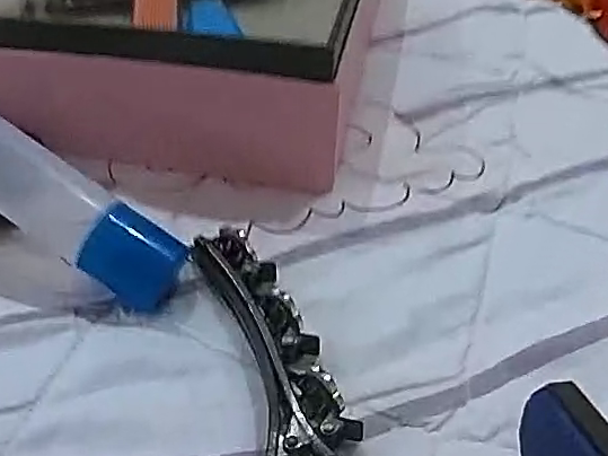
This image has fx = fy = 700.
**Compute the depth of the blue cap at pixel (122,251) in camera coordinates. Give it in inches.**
Roughly 8.0 in.

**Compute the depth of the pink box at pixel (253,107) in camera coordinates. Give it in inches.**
Roughly 9.3 in.

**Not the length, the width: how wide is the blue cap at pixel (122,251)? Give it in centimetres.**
Probably around 3.0 cm.

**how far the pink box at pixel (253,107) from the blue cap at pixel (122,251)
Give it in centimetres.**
Roughly 6.9 cm in a straight line.

